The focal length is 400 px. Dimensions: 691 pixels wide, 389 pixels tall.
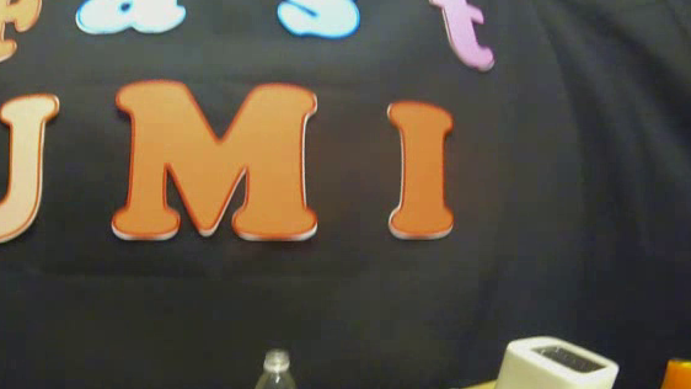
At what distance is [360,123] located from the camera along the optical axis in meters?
0.636

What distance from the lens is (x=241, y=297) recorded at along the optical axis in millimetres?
563

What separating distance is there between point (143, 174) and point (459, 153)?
0.543m

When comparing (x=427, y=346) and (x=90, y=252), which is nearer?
(x=90, y=252)

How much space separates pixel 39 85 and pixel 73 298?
402 millimetres

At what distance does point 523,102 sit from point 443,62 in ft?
0.700

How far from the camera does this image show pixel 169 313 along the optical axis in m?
0.522

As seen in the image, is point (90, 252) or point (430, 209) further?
point (430, 209)

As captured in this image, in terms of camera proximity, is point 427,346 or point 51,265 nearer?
point 51,265

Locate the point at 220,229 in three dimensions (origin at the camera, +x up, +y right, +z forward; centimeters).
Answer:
(-5.8, -18.3, 55.0)

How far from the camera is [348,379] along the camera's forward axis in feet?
2.086

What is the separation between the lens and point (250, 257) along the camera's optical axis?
0.567m

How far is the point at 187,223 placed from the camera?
1.755 feet

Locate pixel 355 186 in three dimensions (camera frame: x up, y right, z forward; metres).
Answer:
(0.015, 0.018, 0.633)

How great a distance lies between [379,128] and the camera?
64.7 centimetres

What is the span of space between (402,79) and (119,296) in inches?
24.68

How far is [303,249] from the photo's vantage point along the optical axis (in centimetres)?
59.8

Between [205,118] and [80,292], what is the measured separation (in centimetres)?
36.7

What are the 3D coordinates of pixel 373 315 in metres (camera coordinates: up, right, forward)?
(-0.231, 0.056, 0.644)

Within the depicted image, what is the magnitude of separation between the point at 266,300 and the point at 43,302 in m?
0.363

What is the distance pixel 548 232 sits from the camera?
0.756m
